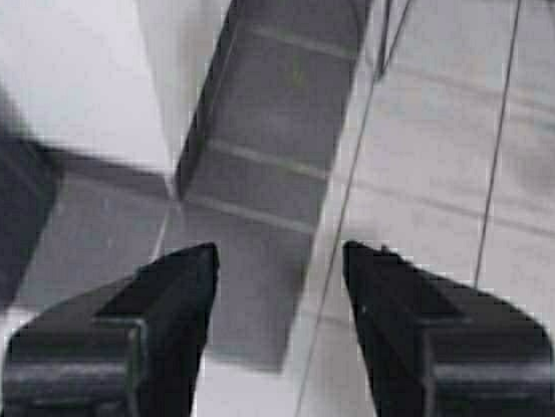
Distance from camera to the surface at 263,68: does it exceed 2900 millimetres?
A. No B. Yes
Answer: A
Distance from camera to the surface at 385,41: does it exceed 600 millimetres?
A. Yes B. No
Answer: A
Distance from camera to the surface at 458,117: does it exceed 1900 millimetres?
A. Yes B. No
Answer: B
Distance from camera to the surface at 240,320: does it exceed 3000 millimetres?
A. Yes B. No
Answer: B
Distance from camera to the surface at 201,232: does it exceed 590 millimetres?
A. No B. Yes
Answer: B
Distance from camera to the surface at 131,269: does it exceed 2000 millimetres?
A. No B. Yes
Answer: A
